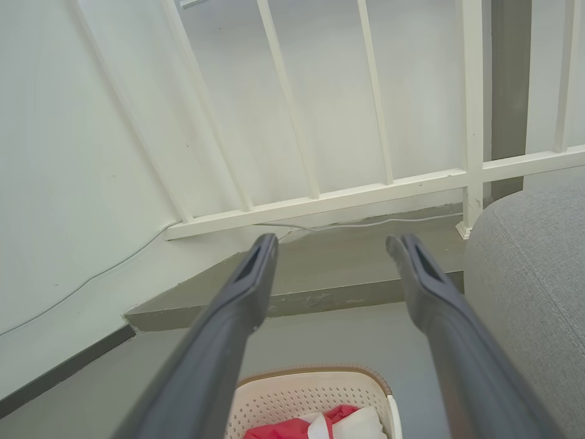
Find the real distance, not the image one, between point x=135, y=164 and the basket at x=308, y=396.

~73.3 cm.

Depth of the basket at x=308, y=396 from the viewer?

~52.1 cm.

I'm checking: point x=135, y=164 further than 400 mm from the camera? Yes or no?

Yes.

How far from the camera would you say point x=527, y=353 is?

~27.2 cm.

